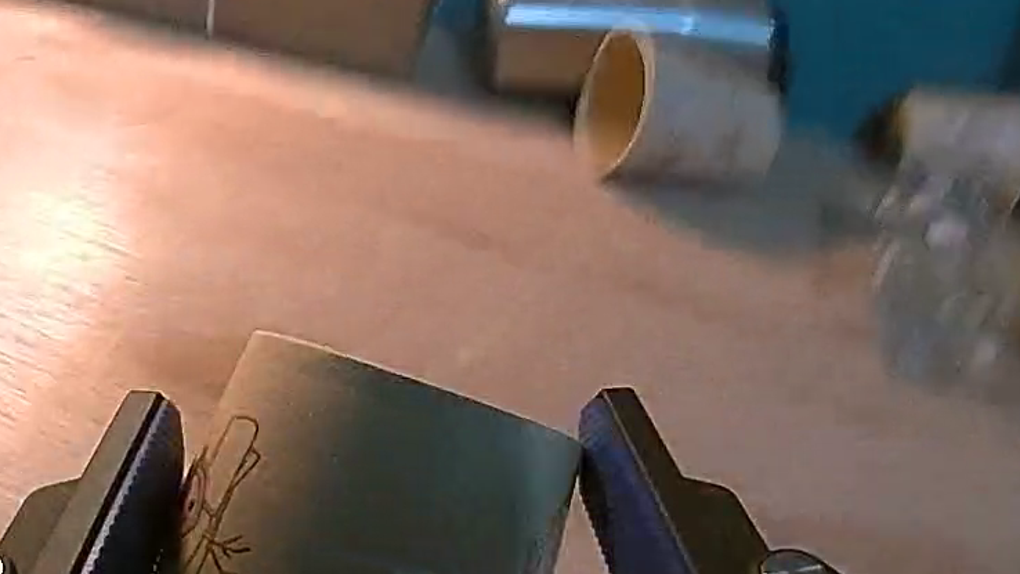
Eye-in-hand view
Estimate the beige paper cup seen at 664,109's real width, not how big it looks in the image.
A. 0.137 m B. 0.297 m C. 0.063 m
C
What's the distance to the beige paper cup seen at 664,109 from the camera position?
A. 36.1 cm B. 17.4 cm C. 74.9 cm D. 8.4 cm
A
